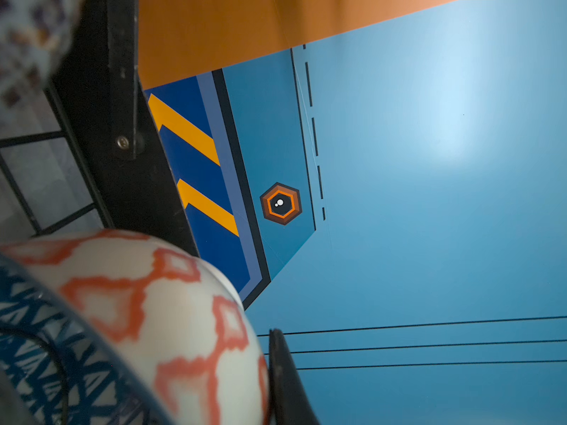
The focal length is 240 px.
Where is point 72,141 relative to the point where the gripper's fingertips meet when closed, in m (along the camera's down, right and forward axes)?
(-0.081, -0.093, 0.012)

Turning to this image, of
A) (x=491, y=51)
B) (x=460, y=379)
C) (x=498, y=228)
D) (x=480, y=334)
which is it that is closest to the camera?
(x=491, y=51)

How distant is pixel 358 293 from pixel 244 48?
0.28m

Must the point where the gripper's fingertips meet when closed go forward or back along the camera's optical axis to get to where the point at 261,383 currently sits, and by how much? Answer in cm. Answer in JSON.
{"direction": "back", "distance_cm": 2.8}

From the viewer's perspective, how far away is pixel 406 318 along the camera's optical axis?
32.6cm

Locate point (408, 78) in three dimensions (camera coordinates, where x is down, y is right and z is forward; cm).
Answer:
(-10.9, 10.6, 21.6)

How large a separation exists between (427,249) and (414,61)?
18.0 cm

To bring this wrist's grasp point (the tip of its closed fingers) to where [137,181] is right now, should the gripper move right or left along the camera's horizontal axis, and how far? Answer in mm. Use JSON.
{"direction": "left", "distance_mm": 65}

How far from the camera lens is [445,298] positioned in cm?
31.2

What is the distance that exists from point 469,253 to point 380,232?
0.10 meters

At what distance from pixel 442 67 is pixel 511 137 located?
9.0 centimetres

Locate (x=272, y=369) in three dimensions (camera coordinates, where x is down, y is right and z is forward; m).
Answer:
(0.045, -0.004, 0.074)

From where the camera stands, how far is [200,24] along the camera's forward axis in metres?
0.20

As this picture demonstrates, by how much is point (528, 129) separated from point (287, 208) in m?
0.22

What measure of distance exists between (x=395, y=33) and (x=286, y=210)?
0.572 feet

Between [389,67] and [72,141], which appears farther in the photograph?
[389,67]

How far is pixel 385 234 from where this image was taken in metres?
0.28

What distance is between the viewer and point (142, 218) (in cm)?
12.5

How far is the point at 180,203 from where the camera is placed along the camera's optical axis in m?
0.12

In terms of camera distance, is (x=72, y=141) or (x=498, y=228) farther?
(x=498, y=228)

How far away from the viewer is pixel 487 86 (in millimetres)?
219

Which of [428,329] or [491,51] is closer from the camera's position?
[491,51]

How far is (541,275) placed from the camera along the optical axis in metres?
0.29

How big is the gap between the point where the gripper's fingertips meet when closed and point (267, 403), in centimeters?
2.9

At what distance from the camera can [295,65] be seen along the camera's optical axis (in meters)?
0.21

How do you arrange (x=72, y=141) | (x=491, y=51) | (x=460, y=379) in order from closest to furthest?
(x=72, y=141), (x=491, y=51), (x=460, y=379)

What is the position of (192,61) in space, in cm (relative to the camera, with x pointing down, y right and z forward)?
(-12.9, -8.4, 20.7)
